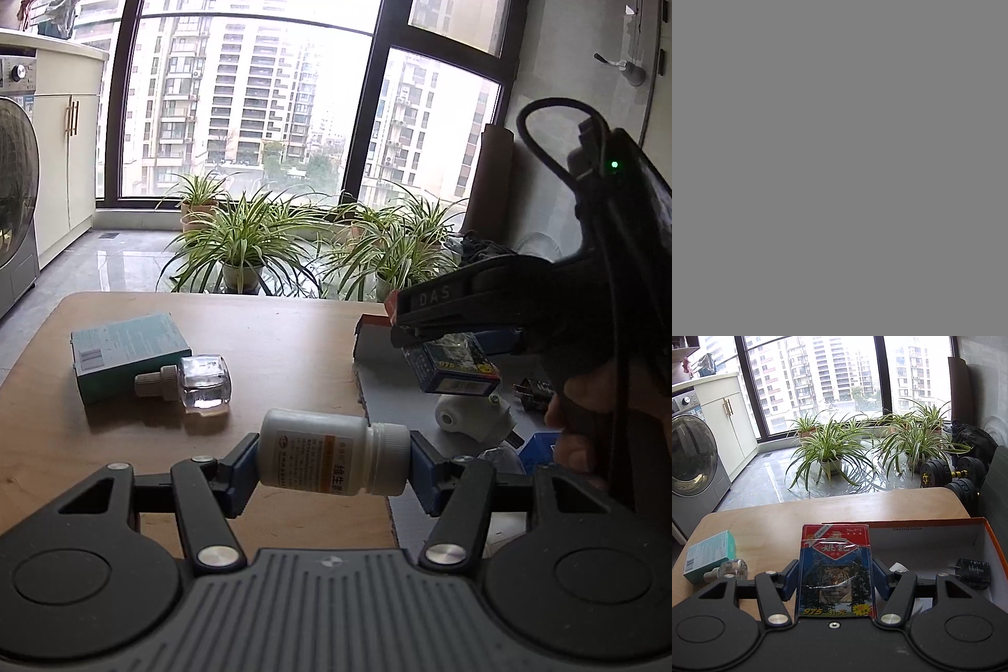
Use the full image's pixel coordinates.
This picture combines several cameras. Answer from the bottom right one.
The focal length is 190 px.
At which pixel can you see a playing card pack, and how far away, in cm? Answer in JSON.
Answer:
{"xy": [835, 568], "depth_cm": 12.4}

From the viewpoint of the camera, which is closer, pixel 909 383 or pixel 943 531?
pixel 943 531

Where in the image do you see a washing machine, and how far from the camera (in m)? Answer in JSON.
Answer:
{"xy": [678, 457], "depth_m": 0.746}

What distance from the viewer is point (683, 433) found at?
29.88 inches

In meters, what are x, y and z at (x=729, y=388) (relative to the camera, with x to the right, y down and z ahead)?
(-0.908, -0.989, 1.211)

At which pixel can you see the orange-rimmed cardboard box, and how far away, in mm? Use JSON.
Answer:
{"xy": [924, 540], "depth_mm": 231}

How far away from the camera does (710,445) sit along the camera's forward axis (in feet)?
3.21

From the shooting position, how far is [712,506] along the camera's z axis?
105.1 centimetres

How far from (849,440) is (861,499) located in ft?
2.97

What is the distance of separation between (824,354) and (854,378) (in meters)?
0.34

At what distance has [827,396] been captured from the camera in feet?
4.96

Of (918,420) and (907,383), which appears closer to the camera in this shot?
(918,420)

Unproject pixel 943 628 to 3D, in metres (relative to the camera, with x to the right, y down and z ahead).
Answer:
(0.033, 0.038, 0.045)

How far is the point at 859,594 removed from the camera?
0.363ft

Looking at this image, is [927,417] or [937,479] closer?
[937,479]

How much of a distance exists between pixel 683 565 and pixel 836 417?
165.4 cm

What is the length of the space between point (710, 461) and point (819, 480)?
0.71 metres

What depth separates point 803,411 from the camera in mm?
1607

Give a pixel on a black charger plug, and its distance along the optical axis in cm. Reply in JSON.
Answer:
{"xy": [971, 574], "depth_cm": 17.6}

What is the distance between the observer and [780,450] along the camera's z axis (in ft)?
5.73

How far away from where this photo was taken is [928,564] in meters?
0.22
